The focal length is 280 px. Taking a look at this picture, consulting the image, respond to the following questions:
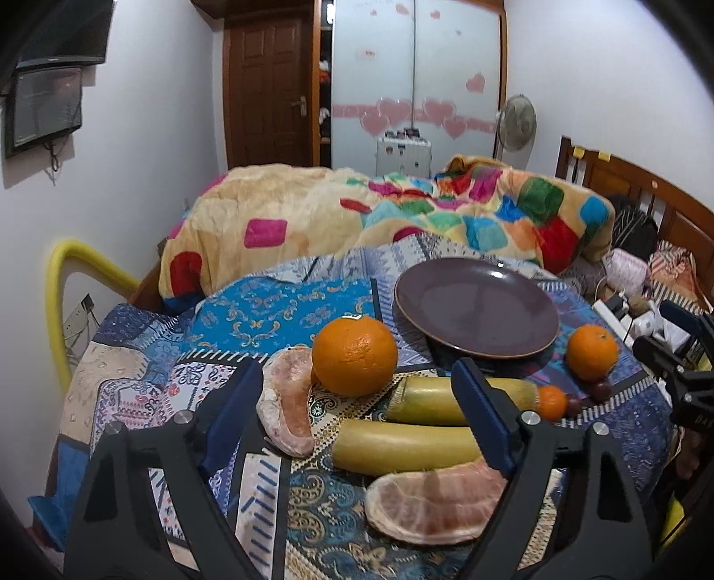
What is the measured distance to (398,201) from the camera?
79.3 centimetres

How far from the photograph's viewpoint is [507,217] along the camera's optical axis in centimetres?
70.2

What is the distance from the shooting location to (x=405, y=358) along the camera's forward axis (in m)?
0.24

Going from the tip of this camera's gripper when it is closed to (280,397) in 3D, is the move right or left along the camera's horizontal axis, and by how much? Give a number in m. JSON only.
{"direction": "left", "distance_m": 0.057}

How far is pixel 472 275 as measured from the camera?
34.8cm

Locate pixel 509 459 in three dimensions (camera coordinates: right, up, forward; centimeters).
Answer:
(4.1, -4.7, 5.5)

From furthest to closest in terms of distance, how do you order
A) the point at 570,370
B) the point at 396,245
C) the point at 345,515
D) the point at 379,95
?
the point at 379,95, the point at 396,245, the point at 570,370, the point at 345,515

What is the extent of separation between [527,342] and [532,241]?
0.47 m

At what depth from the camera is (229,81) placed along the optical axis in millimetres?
1848

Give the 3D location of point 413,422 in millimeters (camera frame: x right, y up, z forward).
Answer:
(38, -93, 170)

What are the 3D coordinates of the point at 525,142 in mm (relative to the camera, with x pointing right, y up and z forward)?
(1182, 1029, 1471)

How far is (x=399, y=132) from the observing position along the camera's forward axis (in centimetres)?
168.0

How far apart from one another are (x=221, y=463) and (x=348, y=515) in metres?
0.12

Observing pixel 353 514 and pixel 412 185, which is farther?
pixel 412 185

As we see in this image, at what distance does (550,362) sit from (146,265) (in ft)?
5.74

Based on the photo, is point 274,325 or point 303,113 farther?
point 303,113

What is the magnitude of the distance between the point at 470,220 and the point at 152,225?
5.475 feet

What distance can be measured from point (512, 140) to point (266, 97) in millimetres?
2125

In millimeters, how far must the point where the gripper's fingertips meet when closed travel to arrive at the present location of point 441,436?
78

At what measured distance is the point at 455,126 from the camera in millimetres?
1818

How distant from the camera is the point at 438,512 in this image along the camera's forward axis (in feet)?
0.35

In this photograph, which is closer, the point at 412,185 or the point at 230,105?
the point at 412,185

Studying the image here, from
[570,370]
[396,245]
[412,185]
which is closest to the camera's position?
[570,370]

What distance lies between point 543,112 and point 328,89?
62.01 inches

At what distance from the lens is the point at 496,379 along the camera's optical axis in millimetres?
178

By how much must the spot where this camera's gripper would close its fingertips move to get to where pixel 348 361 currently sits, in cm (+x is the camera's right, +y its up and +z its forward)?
(-0.6, -1.6, 5.7)

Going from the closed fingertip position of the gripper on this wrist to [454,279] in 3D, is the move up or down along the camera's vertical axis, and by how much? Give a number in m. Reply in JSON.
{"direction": "up", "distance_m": 0.046}
